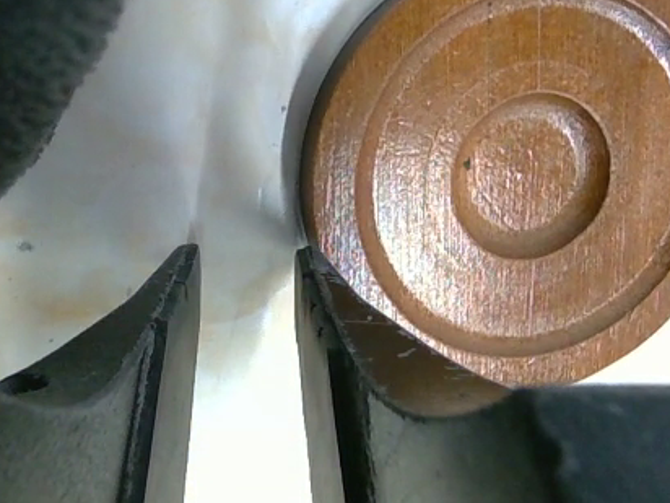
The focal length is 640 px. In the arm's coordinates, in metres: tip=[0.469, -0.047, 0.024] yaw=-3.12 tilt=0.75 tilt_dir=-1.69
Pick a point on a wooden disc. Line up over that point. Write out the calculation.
Wooden disc: at (522, 160)
Going straight down, the gripper lands at: (246, 258)
Offset right in the image ≈ 0.067 m
Offset up in the image ≈ 0.024 m
Image right, in the arm's axes = (cos(yaw), sin(yaw)) = (cos(-3.12), sin(-3.12)) = (-1.000, -0.022)
Image up, in the arm's axes = (-sin(yaw), cos(yaw)) = (0.022, -1.000)
Move = offset right × image right + offset up × image up = 0.067 × (-1.000, -0.022) + 0.024 × (0.022, -1.000) = (-0.066, -0.025) m
Target = tip + move = (0.469, -0.047) + (-0.066, -0.025) = (0.403, -0.072) m
Length of the move = √((-0.066)² + (-0.025)²) = 0.071 m
Lined up already (within 0.02 m)? 0.071 ≥ 0.02, so no
